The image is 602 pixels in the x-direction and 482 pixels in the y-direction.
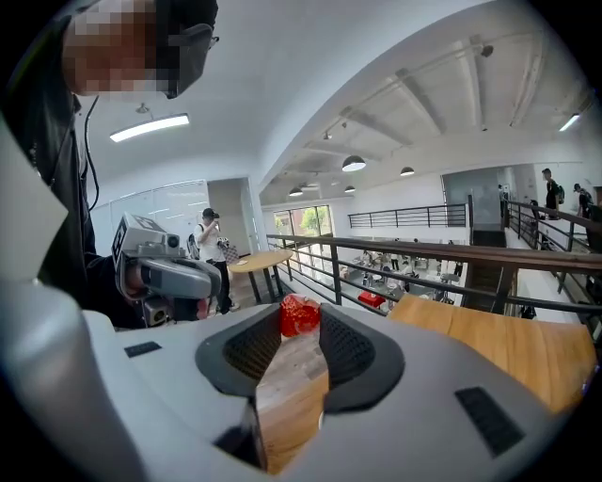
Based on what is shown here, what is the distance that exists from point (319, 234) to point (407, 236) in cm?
366.2

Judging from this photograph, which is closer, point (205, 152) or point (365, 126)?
point (205, 152)

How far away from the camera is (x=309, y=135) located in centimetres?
113.3

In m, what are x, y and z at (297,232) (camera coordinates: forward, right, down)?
(6.069, -0.144, -0.277)

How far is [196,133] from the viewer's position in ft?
5.93

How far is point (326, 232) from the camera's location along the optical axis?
6673 mm

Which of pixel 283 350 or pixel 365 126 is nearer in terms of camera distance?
pixel 283 350

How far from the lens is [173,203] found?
6.054ft

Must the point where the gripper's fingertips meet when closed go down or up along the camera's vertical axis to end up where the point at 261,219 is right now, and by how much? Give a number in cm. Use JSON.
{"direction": "up", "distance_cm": 39.8}

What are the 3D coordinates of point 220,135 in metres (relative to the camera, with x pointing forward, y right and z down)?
(2.076, -1.484, -1.909)

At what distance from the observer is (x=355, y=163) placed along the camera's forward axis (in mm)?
2173

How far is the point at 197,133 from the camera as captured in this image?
1816 millimetres

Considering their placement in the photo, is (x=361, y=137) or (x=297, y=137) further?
(x=361, y=137)

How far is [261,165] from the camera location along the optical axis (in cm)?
222.4

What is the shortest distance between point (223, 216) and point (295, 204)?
2626 millimetres

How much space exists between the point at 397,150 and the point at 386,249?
4.88 metres

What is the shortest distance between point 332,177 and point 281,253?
15.056ft

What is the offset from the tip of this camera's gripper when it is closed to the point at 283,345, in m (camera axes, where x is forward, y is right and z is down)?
(1.060, -0.159, 0.963)

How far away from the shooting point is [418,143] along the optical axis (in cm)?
312.7

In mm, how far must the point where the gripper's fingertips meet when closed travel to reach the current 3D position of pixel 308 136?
1461

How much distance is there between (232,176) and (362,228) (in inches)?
222.05

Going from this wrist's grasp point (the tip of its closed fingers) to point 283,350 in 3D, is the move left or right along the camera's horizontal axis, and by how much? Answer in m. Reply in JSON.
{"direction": "left", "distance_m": 0.152}

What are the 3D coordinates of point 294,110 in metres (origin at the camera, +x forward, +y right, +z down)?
(1.069, -0.058, -1.200)

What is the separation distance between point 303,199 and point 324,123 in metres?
4.34

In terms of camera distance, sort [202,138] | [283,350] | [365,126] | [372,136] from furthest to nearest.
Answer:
[372,136], [365,126], [202,138], [283,350]

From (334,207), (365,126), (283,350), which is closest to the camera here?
(283,350)

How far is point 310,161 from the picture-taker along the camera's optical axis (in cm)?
425.7
